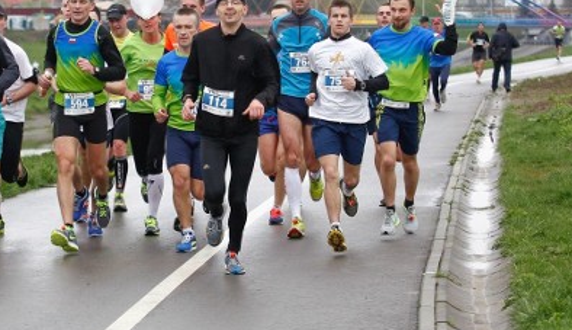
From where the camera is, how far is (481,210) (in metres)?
14.5

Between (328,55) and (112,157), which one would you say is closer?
(328,55)

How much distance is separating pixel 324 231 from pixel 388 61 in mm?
1666

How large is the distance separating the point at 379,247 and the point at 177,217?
5.80 ft

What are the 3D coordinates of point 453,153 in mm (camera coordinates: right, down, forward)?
(2412, -168, 20313)

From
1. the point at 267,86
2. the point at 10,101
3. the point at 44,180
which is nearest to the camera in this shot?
the point at 267,86

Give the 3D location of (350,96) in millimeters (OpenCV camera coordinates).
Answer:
(543, -573, 11824)

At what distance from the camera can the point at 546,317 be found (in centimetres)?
833

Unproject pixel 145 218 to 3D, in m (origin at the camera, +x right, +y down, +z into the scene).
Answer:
(-1.30, 0.50, 13.04)

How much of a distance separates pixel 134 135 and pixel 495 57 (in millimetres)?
24602

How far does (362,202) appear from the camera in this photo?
15125 mm

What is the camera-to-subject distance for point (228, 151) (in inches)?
418

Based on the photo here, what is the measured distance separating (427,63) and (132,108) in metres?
2.73

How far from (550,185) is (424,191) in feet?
7.10

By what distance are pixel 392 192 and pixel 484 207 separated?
213 cm

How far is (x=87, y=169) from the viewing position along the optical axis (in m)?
13.2

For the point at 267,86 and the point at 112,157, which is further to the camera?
the point at 112,157

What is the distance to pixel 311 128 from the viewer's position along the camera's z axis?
1268cm

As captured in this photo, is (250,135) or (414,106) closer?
(250,135)

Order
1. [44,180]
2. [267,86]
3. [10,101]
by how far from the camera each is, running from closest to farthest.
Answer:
1. [267,86]
2. [10,101]
3. [44,180]

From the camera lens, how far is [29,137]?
49.1 metres

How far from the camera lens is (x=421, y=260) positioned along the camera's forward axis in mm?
11390

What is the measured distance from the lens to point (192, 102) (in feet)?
34.4
